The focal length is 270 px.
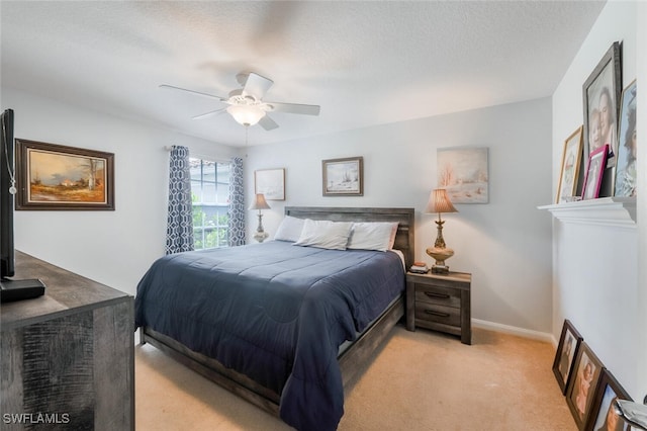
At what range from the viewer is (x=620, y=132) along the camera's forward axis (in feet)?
4.21

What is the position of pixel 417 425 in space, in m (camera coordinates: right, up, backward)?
(0.57, -1.27, -1.62)

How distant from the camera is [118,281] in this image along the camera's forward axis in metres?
3.24

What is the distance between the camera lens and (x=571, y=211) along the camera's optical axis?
164 cm

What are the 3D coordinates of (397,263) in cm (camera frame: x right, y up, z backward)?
(79, -51, -286)

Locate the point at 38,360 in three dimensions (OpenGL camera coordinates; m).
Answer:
(-0.70, -0.36, -0.66)

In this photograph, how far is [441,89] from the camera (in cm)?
252

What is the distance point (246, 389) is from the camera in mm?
1733

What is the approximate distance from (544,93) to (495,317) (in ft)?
7.52

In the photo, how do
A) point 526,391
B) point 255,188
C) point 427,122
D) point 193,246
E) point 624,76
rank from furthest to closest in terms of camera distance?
point 255,188 → point 193,246 → point 427,122 → point 526,391 → point 624,76

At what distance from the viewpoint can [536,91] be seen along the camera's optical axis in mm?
2521

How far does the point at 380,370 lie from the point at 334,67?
96.2 inches

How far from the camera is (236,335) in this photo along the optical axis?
5.76ft

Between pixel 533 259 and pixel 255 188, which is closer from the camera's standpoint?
pixel 533 259

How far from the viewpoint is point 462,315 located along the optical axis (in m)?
2.57

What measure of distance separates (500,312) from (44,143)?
499 centimetres

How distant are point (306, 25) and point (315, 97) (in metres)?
1.05

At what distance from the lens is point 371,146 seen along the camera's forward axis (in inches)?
142

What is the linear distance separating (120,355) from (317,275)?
4.13 feet

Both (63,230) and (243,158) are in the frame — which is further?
(243,158)

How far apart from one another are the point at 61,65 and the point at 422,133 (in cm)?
344

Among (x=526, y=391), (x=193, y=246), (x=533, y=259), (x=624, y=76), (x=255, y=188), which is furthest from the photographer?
(x=255, y=188)
